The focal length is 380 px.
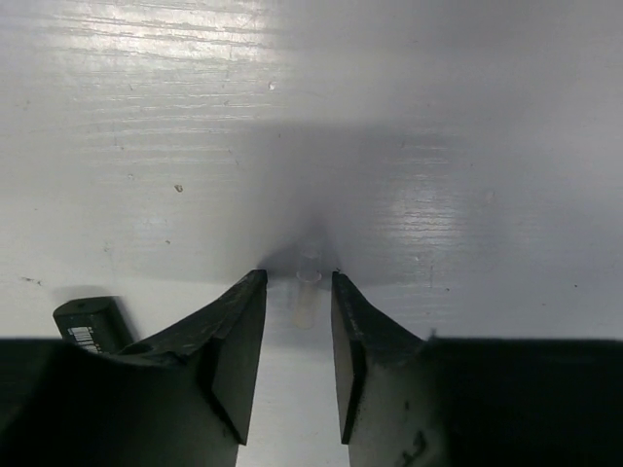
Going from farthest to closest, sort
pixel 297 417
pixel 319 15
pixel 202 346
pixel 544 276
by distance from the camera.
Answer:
pixel 297 417 > pixel 544 276 > pixel 319 15 > pixel 202 346

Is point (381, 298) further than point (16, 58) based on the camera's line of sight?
Yes

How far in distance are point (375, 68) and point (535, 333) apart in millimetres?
126

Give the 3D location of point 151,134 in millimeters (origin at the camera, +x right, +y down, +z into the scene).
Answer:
(-51, -32, 121)

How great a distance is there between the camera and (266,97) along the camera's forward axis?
115 millimetres

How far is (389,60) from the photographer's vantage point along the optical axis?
110 mm

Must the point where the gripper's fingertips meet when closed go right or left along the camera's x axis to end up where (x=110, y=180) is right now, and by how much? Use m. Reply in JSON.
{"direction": "left", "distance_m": 0.062}

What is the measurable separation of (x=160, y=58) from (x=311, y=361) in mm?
128

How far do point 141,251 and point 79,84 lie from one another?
0.059 metres

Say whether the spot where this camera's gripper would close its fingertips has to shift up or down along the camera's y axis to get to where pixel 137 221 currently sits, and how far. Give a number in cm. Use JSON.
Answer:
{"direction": "up", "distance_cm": 2.2}

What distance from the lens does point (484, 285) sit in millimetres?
147

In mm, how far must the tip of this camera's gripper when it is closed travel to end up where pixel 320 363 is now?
44

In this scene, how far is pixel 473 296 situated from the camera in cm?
14.9

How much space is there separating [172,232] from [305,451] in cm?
13.8

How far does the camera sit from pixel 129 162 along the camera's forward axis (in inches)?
4.92

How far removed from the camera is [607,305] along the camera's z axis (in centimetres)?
15.1

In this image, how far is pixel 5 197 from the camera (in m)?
0.131

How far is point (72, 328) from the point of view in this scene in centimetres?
14.6

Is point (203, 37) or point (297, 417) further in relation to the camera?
point (297, 417)

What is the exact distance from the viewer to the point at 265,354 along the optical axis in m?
0.165

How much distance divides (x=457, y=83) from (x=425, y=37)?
1.6 centimetres

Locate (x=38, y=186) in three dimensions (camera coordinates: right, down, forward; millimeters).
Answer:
(-93, -17, 129)

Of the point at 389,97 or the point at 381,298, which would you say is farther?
the point at 381,298

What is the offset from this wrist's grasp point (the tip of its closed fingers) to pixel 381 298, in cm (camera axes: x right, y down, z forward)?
(3.3, 0.7, 0.1)

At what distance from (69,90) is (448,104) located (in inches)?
4.52

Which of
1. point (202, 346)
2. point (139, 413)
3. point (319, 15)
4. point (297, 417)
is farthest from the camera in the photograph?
point (297, 417)

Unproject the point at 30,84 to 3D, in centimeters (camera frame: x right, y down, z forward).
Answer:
(-8.4, -4.6, 11.4)
